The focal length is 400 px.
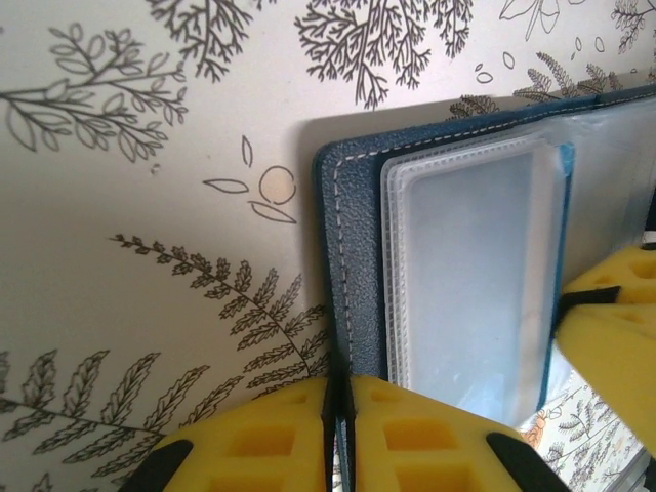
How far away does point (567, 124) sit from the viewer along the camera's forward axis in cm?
11.2

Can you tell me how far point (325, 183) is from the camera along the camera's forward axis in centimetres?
7.4

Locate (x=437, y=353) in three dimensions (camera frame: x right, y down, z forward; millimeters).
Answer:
(26, 26, 97)

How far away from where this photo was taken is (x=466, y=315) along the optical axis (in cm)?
9.8

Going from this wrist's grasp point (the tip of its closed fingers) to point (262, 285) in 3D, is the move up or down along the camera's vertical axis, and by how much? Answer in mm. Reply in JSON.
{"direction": "up", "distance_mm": 27}

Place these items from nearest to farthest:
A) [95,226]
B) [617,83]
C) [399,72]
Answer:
1. [95,226]
2. [399,72]
3. [617,83]

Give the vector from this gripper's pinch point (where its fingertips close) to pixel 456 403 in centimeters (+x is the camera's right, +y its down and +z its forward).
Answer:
(3.2, 0.7, 1.2)

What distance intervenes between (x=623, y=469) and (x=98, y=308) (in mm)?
357

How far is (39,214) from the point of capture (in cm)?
5.4

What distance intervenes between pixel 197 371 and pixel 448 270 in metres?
0.057

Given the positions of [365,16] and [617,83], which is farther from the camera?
[617,83]

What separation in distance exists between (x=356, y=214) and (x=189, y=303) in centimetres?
3.5

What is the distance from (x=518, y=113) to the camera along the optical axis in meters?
0.101

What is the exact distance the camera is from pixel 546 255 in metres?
0.110

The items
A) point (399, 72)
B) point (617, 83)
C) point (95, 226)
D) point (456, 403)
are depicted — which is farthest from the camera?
point (617, 83)

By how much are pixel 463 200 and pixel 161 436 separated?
7.7cm

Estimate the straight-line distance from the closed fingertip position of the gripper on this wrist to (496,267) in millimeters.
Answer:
49

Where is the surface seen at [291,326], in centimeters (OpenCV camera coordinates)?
(-0.8, 1.7, 8.4)

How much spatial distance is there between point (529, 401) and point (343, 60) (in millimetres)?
115

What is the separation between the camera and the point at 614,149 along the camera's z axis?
0.132 metres

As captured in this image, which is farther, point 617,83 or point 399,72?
point 617,83

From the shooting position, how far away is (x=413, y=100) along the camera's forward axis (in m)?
0.087

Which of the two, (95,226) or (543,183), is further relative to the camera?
(543,183)

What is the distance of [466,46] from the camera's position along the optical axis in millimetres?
92

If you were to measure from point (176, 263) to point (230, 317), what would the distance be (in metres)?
0.015

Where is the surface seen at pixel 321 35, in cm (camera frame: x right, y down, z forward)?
(-0.2, -3.8, 7.1)

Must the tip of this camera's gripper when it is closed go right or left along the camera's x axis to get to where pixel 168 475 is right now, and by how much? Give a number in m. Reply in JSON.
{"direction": "left", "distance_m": 0.024}
